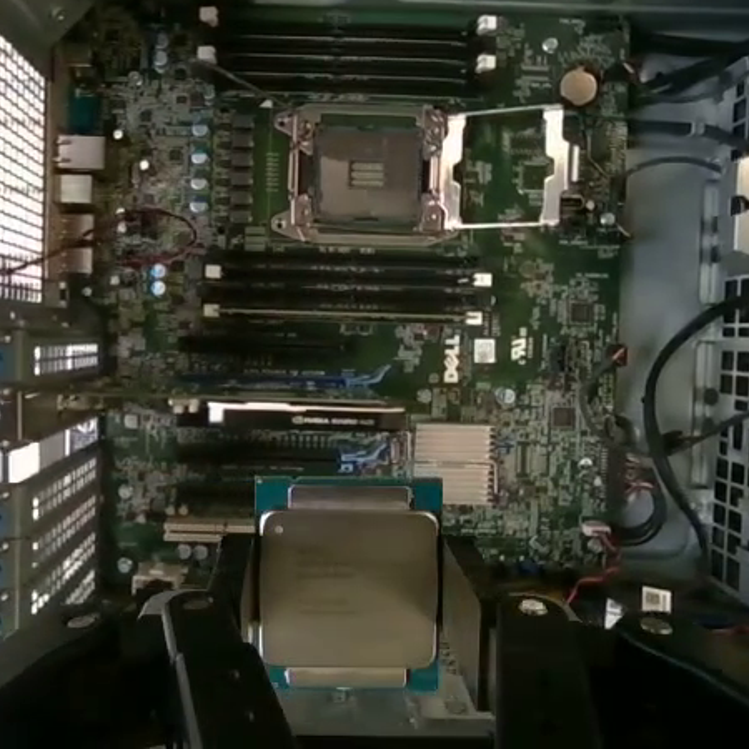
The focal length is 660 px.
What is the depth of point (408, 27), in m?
0.36
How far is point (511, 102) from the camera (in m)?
0.36
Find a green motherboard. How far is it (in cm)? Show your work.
Location: (380, 242)
Endpoints: (100, 295), (618, 295)
Apparent size = 618 - 100 = 518 px
Real size: about 28.7 cm
Distance = focal length * real size / apparent size = 660 * 28.7 / 518 = 36.6 cm
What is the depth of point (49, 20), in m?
0.29
